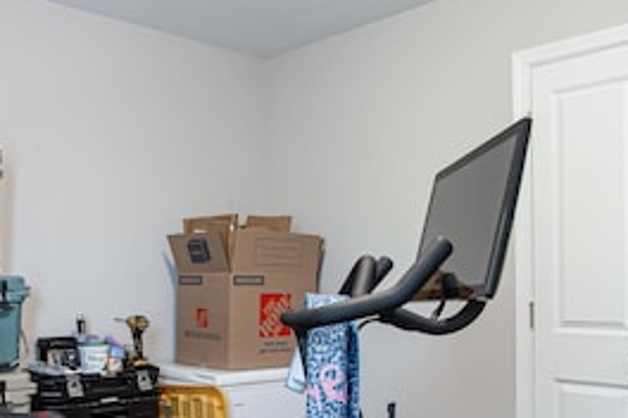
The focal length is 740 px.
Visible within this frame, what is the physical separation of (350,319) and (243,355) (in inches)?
81.5

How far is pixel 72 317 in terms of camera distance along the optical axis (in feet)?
11.3

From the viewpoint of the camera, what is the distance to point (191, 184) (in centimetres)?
407

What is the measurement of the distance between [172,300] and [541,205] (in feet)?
6.22

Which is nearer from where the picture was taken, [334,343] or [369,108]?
[334,343]

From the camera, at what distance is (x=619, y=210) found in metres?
3.02

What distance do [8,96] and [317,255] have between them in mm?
1709

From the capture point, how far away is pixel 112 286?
3640mm

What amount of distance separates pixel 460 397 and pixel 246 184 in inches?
69.1

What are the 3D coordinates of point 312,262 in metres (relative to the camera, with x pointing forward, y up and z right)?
(3.86, -0.29, -0.02)

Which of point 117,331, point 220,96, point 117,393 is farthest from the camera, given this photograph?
point 220,96

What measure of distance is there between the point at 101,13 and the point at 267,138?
123 centimetres

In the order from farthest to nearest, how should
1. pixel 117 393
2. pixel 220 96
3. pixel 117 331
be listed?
pixel 220 96, pixel 117 331, pixel 117 393

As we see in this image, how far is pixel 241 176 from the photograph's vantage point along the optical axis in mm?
4324

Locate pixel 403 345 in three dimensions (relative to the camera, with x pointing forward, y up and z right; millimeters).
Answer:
(3610, -676, 423)

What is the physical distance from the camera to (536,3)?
10.9 ft

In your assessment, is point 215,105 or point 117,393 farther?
point 215,105

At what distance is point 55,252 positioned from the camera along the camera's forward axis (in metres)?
3.43

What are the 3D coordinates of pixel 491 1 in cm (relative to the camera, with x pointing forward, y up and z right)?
(347, 90, 76)

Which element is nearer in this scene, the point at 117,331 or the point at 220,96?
the point at 117,331

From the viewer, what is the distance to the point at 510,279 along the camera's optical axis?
3.27 meters

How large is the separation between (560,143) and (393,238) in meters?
0.90

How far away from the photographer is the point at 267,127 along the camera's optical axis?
4.48 meters
